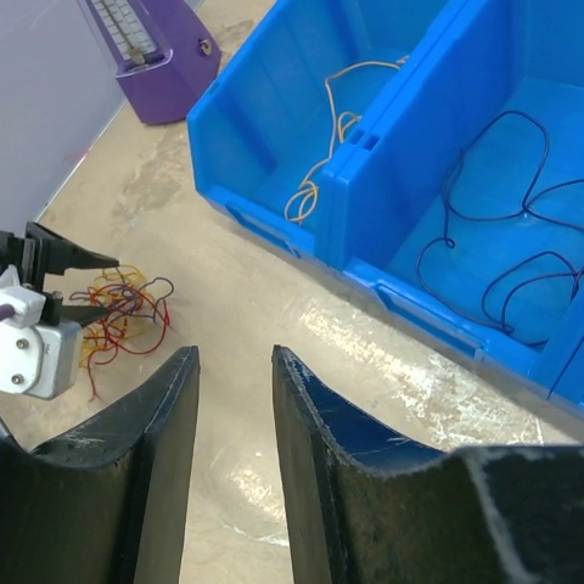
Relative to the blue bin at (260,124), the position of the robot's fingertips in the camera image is lower.
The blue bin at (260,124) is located 0.322 m from the end effector's fingertips.
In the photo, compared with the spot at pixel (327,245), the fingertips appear lower.
